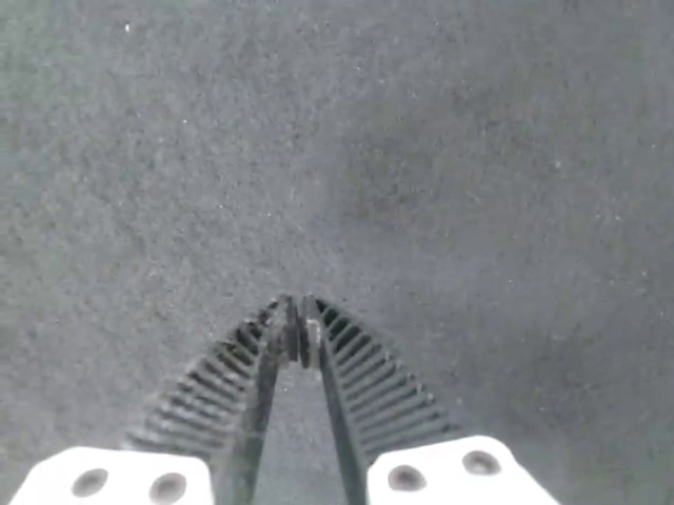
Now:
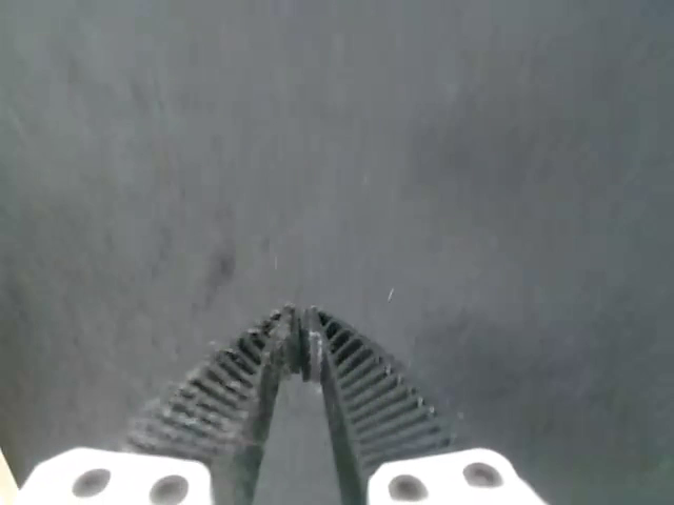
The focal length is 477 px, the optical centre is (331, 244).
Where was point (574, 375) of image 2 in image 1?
[419, 109]
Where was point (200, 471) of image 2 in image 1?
on the gripper
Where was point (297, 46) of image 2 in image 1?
out of view
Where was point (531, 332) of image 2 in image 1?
[345, 65]
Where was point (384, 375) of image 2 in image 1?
on the gripper
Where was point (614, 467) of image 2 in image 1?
[514, 227]
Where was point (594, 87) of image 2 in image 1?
out of view
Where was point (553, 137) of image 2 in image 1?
out of view
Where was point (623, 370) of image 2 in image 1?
[482, 86]
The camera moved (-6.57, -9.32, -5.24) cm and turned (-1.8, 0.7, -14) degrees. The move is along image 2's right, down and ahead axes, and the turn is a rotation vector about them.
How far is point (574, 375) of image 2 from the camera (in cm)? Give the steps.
Match in image 1: (419, 109)
Lens distortion: small
Corrected for the turn = (419, 109) rotated by (1.8, -0.7, 14) degrees = (446, 118)
Disparity in y = 118 − 375 = -257 px
Pixels from centre = 118 − 244 = -126 px
Depth = (focal length × move down − pixels from centre × move ahead) ÷ disparity = (477 × (-9.32) − (-126) × (-5.24)) ÷ (-257) = (-4445.64 − 660.24) ÷ (-257) = -5105.88 ÷ (-257) = 19.9 cm
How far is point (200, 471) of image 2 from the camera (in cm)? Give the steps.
Match in image 1: it moves with the camera, so can't triangulate
Estimated depth ≈ 7.3 cm
